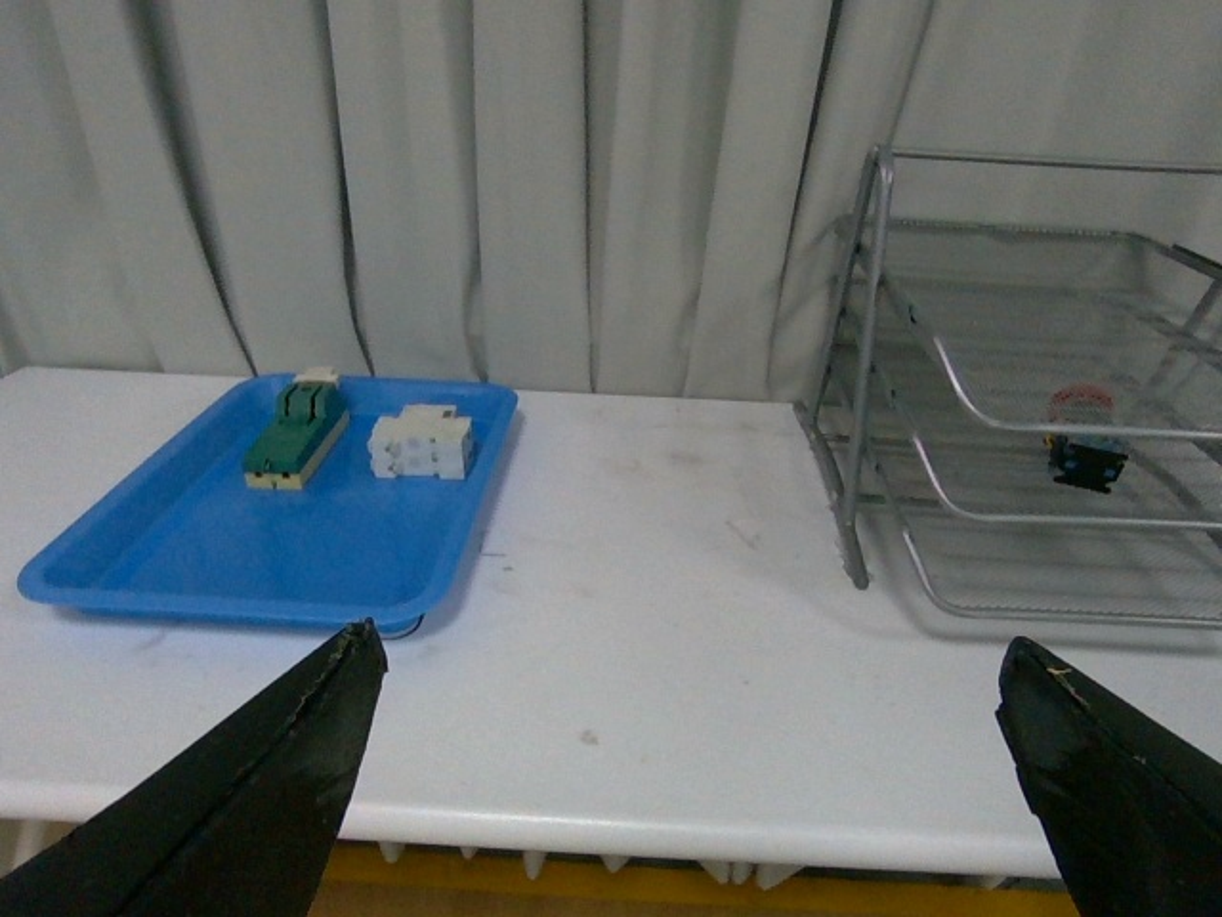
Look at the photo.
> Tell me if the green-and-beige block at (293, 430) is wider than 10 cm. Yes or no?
No.
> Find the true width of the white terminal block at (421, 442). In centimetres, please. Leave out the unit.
8.3
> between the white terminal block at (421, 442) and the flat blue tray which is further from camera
white terminal block
